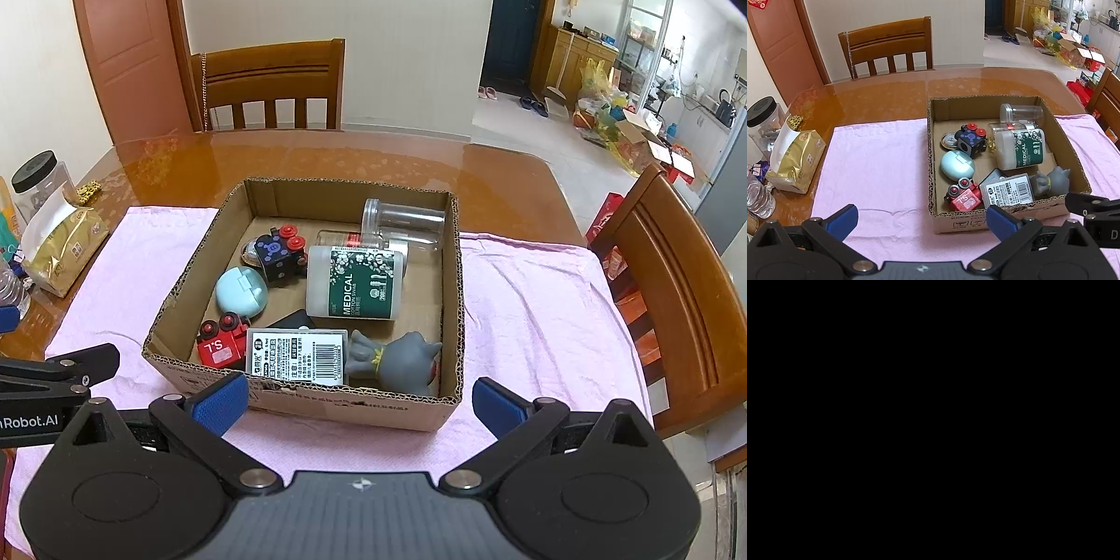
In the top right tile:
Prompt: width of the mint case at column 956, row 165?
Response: It measures about 6.0 centimetres.

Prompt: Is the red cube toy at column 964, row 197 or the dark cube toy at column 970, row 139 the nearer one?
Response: The red cube toy is closer to the camera.

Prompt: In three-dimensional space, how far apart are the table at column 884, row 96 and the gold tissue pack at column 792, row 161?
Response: Roughly 30.3 centimetres.

